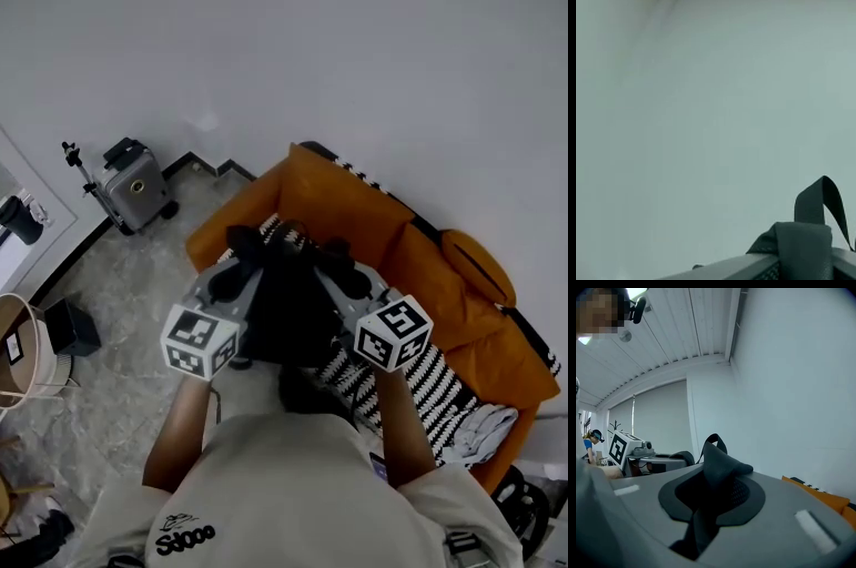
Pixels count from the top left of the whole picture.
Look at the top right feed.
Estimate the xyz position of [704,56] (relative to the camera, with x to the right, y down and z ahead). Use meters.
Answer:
(-0.099, -0.535, 1.200)

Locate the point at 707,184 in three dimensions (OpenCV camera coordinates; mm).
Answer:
(-52, 225, 955)

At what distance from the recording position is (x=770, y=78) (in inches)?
37.44

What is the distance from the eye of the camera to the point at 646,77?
138.2cm

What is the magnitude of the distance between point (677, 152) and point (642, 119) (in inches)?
15.28

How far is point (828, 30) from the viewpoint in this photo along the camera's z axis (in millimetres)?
881

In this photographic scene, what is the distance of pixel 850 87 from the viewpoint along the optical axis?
73.7cm

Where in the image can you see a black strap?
[809,278]

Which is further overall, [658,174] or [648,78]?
[648,78]

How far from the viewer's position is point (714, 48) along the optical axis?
118.9 cm

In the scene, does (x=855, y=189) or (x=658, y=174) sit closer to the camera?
(x=855, y=189)

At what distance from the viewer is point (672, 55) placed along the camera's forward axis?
4.379 ft

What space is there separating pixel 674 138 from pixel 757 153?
51.6cm

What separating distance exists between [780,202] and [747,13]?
1.258 meters

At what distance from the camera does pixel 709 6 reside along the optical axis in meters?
1.364

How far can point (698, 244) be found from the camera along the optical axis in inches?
35.60

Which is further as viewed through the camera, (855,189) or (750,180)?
(750,180)

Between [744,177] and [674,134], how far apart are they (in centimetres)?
50.6
